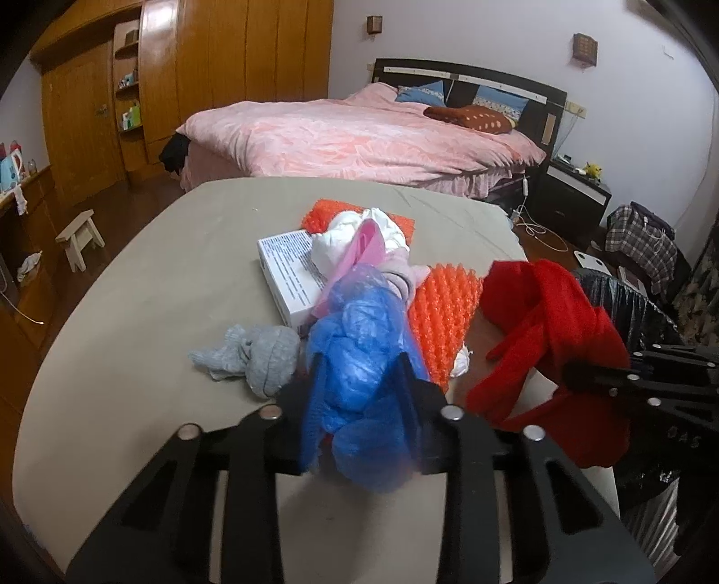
1. Does the gap between the lens and the spot at pixel column 427, row 110 exceed 100 in?
1: Yes 2: No
2
2. I'd like to know the distance between the spot at pixel column 428, row 432 and the spot at pixel column 427, row 110.
1: 145 in 2: 74 in
2
3. Which lies at a shorter distance from the camera: the spot at pixel column 156, row 170 or the spot at pixel column 249, row 327?
1: the spot at pixel column 156, row 170 2: the spot at pixel column 249, row 327
2
4. Give me the range from the camera to the spot at pixel column 428, row 432.
1: 1 in 2: 13 in 3: 3 in 4: 6 in
3
5. Looking at this photo, what's the depth of the spot at pixel column 593, row 350?
1: 4 in 2: 7 in
1
6. Does the spot at pixel column 222, row 128 appear deeper in the image than the spot at pixel column 238, row 242?
1: Yes 2: No
1
7. Kindly provide the distance between the spot at pixel column 222, row 128 and the spot at pixel column 156, row 170.
1: 90 in 2: 41 in
1
